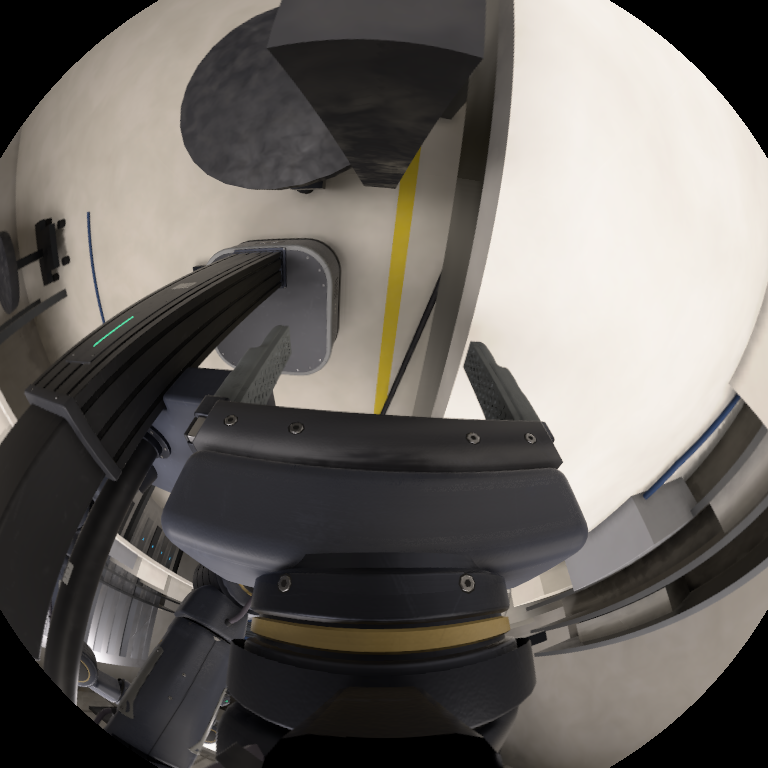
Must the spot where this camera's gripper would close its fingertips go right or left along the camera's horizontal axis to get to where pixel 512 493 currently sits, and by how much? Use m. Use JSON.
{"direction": "right", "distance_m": 0.035}

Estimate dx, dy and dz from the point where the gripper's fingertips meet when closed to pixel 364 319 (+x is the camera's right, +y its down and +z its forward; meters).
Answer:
(-0.080, -0.248, 0.944)

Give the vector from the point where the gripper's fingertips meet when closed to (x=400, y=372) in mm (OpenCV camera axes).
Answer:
(79, -30, 1082)

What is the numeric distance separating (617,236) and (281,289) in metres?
0.837

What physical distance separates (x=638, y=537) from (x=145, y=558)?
11.283 ft

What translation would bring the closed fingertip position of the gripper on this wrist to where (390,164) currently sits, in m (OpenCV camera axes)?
(0.009, -0.196, 0.043)

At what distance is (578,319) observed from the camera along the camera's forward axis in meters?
0.210

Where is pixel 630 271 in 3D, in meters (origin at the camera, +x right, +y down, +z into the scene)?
(0.252, -0.115, 0.174)

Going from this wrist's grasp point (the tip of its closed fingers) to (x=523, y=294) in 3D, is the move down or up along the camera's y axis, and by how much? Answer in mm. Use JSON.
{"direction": "up", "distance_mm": 53}

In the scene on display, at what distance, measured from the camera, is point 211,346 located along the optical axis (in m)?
0.409

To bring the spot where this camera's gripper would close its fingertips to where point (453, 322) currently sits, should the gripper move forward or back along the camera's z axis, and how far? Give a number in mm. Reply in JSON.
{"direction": "forward", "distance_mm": 168}

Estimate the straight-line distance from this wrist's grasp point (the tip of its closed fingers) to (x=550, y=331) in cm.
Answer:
17.4

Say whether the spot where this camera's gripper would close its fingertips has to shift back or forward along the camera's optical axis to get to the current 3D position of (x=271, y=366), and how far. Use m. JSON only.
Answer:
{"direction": "back", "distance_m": 0.034}

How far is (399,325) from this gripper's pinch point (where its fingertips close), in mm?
991

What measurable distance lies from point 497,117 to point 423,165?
32.72 inches

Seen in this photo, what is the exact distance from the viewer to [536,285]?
0.194 meters

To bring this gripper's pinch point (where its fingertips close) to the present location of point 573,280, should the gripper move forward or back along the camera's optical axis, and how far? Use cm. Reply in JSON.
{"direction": "forward", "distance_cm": 2.6}

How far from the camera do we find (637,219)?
0.140 metres

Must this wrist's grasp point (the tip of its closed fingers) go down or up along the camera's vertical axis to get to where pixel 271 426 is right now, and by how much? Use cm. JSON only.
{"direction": "down", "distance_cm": 3.5}

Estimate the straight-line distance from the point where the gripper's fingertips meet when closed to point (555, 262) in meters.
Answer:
0.170
